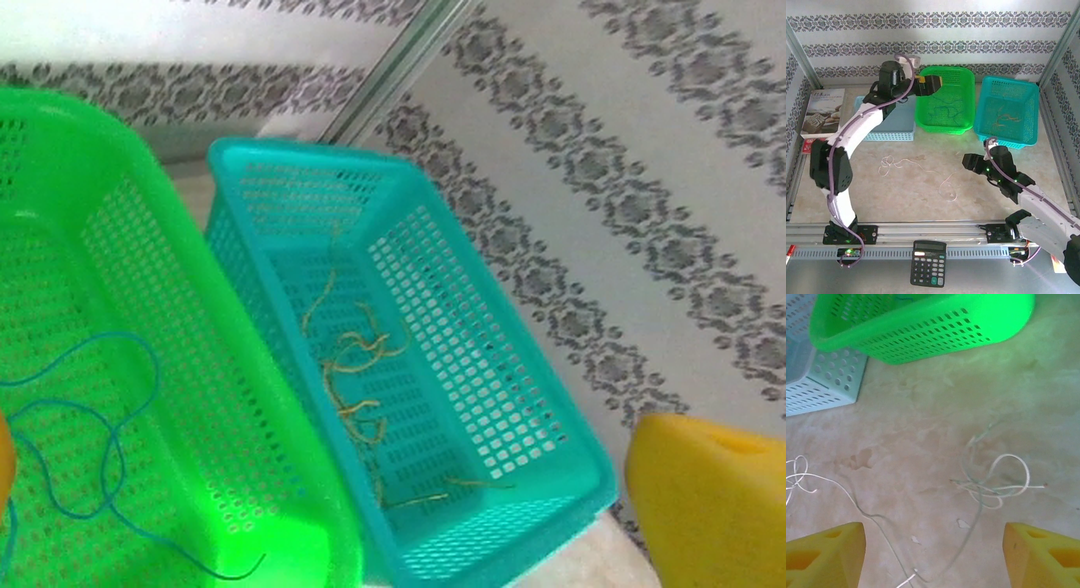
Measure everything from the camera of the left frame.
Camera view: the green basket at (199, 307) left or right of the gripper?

left

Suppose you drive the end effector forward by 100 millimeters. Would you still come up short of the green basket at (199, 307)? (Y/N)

Y

